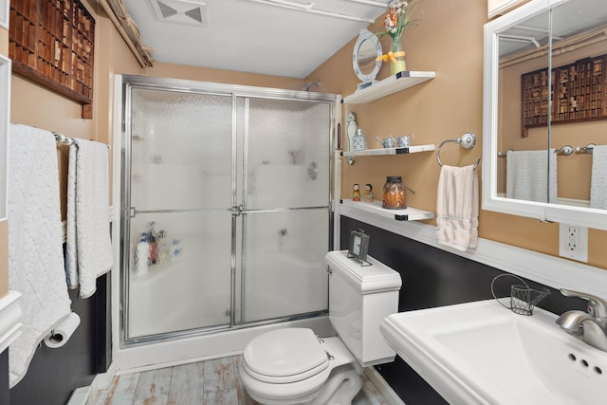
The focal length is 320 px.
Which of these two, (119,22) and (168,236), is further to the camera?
(168,236)

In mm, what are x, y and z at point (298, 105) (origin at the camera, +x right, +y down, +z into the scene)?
(-41, -760, 2543)

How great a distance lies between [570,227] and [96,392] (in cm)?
256

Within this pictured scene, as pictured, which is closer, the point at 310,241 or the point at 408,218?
the point at 408,218

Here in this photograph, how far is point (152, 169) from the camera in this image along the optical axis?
2209 mm

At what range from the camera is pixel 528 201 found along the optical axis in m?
1.07

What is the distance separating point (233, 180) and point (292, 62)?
126cm

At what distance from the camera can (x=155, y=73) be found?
2951 mm

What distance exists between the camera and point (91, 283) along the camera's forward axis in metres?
1.40

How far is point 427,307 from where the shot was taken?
1657 mm

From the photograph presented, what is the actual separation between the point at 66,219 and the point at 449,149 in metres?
1.73

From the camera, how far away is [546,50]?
3.35 ft

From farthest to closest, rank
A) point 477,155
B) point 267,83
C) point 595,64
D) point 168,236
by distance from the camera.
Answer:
point 267,83 → point 168,236 → point 477,155 → point 595,64

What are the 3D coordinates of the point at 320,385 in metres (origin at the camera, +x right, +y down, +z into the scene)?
(0.08, 0.90, 1.58)

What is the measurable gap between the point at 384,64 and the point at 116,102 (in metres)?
1.70

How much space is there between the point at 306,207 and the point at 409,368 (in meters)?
1.34

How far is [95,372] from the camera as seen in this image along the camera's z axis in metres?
2.04

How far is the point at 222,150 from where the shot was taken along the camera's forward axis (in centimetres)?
236

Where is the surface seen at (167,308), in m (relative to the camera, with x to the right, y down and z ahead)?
(-0.98, 0.77, 2.33)

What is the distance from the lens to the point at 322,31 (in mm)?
2246

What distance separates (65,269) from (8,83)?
88 centimetres

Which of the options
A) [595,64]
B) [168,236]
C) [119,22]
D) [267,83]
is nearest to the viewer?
[595,64]
